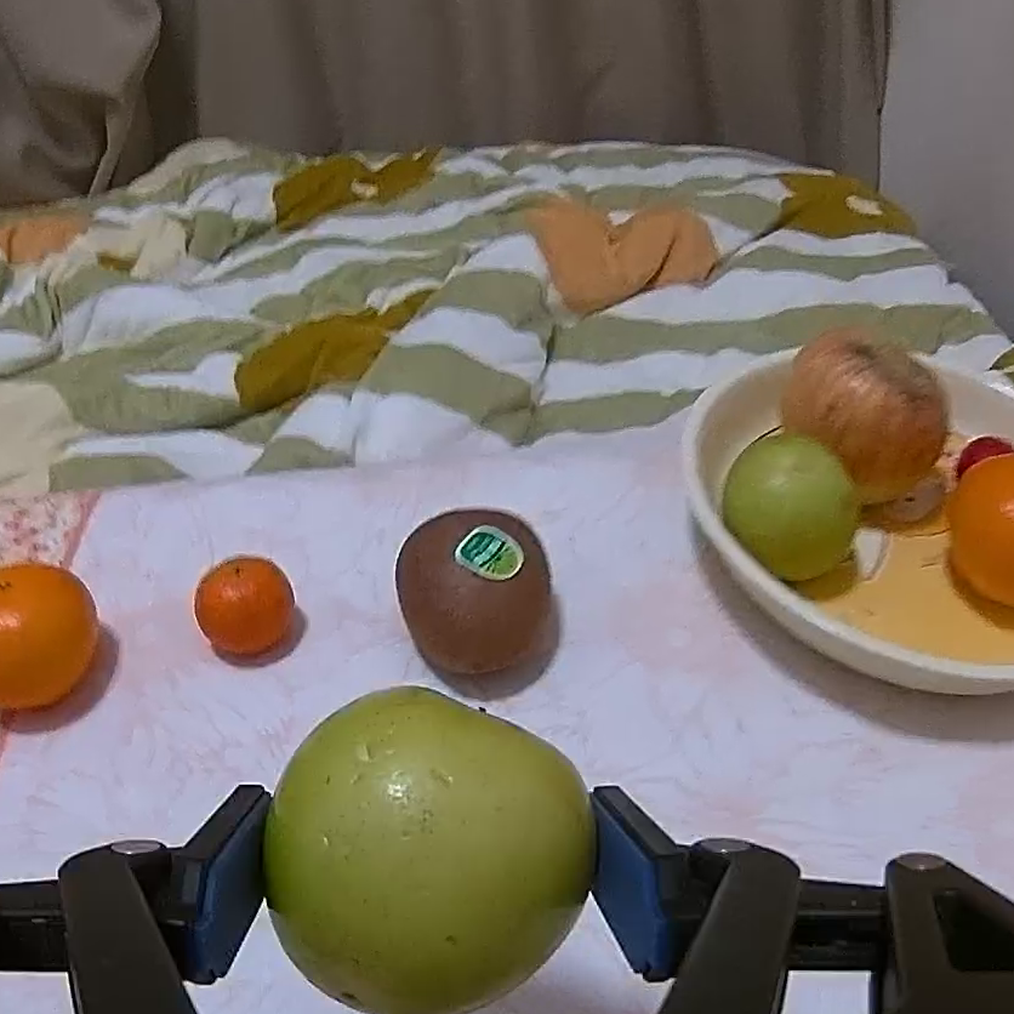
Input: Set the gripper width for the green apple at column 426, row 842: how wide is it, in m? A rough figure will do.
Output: Around 0.05 m, I'd say.
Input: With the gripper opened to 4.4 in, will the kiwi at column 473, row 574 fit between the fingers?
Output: yes
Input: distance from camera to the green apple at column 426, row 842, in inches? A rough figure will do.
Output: Approximately 4 in.
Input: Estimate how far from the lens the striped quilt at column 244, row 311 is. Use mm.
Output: Somewhere near 926 mm.
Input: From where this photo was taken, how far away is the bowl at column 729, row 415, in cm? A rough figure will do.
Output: Approximately 36 cm.
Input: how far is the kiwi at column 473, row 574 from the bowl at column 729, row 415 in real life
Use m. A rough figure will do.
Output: Best guess: 0.15 m.
